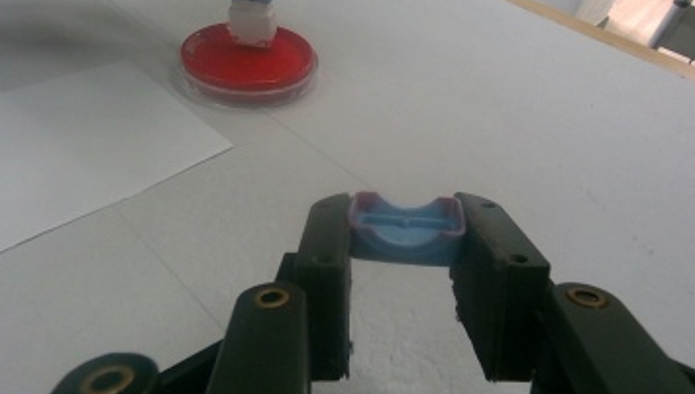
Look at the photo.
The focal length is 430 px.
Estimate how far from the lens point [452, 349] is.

149 mm.

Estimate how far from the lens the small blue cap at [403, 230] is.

82 mm.

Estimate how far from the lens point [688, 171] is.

242 mm.

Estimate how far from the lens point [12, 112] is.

214 mm.

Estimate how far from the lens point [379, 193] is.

202 mm.

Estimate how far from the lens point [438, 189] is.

208 mm.

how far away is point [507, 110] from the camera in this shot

266 mm.

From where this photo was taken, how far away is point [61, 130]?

208 mm.

